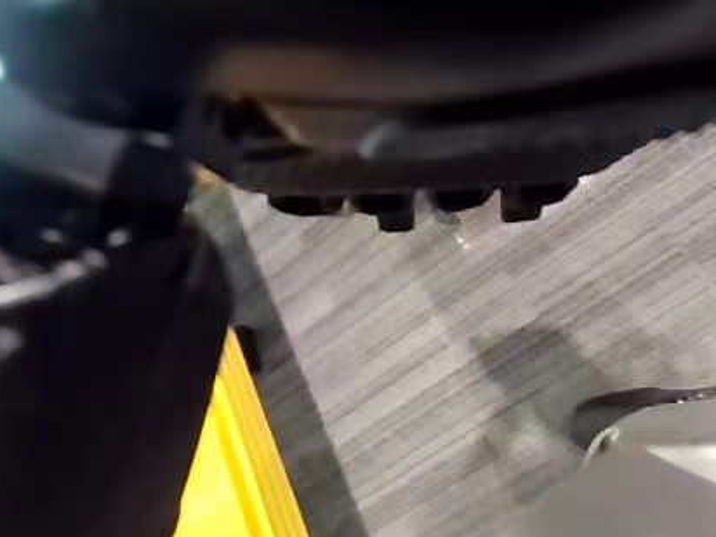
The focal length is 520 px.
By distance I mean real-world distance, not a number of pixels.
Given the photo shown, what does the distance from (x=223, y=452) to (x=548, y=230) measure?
16.93 inches

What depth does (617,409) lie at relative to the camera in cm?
53.6

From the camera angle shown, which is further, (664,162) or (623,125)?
(664,162)

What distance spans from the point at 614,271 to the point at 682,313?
78 mm

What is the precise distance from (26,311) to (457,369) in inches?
24.12

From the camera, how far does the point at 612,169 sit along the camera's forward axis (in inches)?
23.51

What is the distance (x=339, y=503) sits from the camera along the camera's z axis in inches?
25.90

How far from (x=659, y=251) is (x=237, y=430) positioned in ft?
1.56

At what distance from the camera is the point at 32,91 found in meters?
0.05

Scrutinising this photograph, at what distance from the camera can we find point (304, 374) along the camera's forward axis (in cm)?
71.7

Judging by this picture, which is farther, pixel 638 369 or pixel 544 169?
pixel 638 369

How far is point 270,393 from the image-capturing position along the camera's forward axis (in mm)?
734

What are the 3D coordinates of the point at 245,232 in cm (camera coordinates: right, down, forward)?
(-16.8, -5.2, 80.8)

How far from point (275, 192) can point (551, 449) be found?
1.897 feet

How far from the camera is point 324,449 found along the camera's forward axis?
0.68 meters

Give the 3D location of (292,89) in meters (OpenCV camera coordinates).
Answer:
(-0.006, -0.017, 0.053)

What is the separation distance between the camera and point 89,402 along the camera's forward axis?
0.05 m

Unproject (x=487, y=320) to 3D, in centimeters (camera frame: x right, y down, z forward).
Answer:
(15.5, 6.4, 62.4)

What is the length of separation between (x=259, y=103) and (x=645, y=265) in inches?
23.66

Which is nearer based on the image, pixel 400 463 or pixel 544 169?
pixel 544 169

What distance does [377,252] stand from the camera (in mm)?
705

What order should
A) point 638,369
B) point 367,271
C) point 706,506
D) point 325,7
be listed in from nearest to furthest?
point 325,7 < point 706,506 < point 638,369 < point 367,271

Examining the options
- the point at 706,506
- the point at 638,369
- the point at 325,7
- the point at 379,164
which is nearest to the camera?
the point at 325,7
